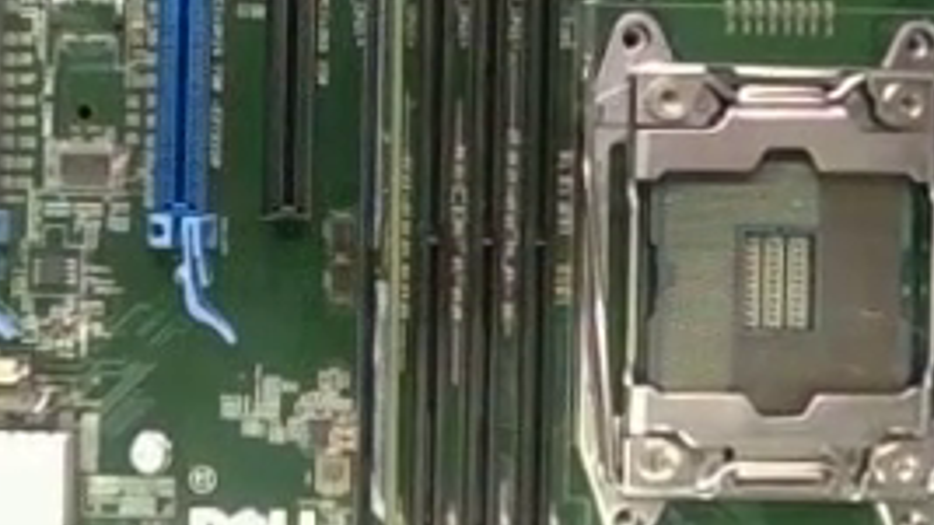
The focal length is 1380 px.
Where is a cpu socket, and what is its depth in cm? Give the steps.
Position in the image: (785, 337)
Edges: (785, 497), (790, 70)
Size in the image = √((790 − 785)² + (497 − 70)²) = 427 px
Actual size ≈ 8.3 cm
Depth = focal length × actual size ÷ size in the image = 1380 × 8.3 ÷ 427 = 26.8 cm
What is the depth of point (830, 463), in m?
0.27
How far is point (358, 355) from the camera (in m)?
0.27
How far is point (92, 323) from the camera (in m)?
0.27
